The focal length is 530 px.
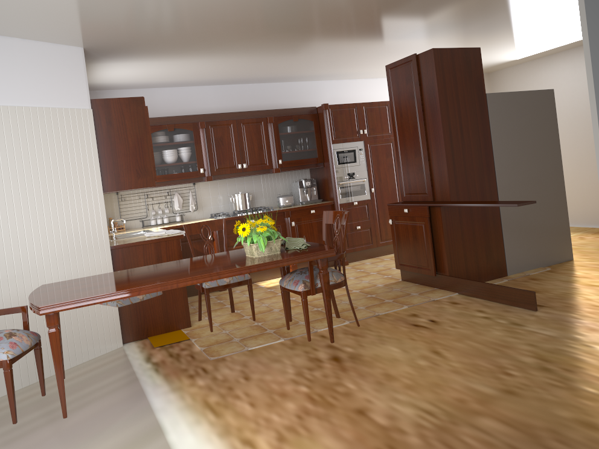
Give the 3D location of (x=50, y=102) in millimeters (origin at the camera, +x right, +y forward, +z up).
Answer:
(-1884, 3985, 924)

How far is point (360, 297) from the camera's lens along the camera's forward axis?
16.5 feet

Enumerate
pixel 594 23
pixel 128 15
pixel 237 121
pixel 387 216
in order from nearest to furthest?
pixel 594 23 → pixel 128 15 → pixel 237 121 → pixel 387 216

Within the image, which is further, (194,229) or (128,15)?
(194,229)

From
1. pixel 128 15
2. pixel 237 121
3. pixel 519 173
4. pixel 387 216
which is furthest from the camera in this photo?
pixel 387 216

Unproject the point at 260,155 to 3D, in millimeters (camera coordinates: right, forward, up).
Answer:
(-470, 6398, 835)

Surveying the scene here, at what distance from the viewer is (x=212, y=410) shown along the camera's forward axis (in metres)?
3.01

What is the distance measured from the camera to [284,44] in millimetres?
4920

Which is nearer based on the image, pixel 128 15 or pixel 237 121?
pixel 128 15

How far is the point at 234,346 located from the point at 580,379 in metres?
2.29

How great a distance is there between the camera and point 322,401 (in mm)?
2942

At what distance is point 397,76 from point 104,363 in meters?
3.65

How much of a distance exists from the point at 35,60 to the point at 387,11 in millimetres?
2751

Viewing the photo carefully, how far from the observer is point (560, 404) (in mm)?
2581

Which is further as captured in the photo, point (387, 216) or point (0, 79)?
point (387, 216)

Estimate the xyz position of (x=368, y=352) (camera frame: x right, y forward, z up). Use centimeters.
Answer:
(45, 359, -84)

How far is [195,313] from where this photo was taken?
5224 mm

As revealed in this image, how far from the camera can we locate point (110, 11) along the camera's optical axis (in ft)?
11.4

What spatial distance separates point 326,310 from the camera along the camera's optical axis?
3.20m

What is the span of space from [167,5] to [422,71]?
246 cm

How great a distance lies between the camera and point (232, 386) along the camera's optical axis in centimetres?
331

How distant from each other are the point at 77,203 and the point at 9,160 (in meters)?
0.60

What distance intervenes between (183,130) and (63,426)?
12.1 ft
